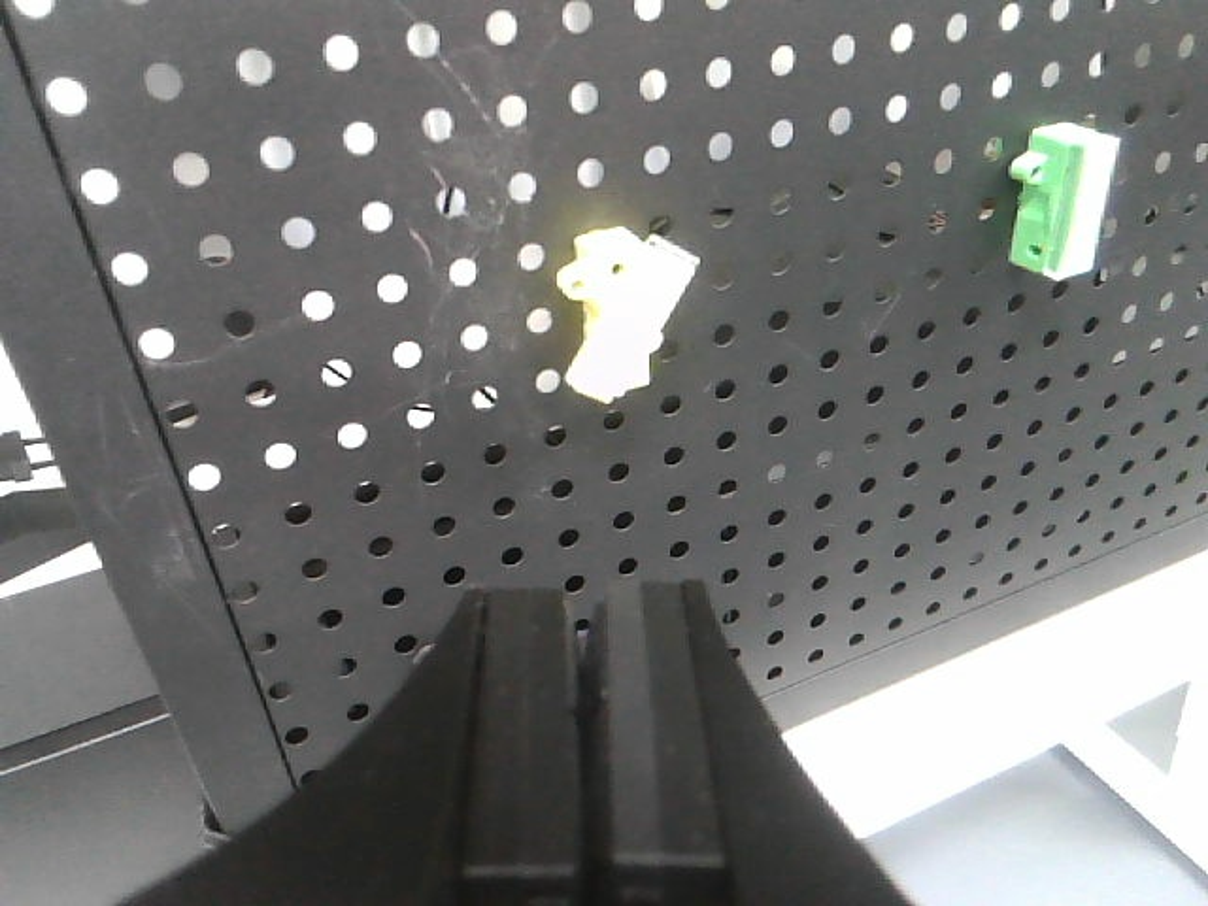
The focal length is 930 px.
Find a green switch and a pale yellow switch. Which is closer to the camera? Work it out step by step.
Green switch: at (1061, 199), depth ≈ 23.8 cm
Pale yellow switch: at (620, 312), depth ≈ 20.5 cm
Comparison: 20.5 < 23.8
Answer: pale yellow switch
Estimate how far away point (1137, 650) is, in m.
0.347
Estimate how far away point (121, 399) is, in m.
0.186
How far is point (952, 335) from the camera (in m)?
0.265
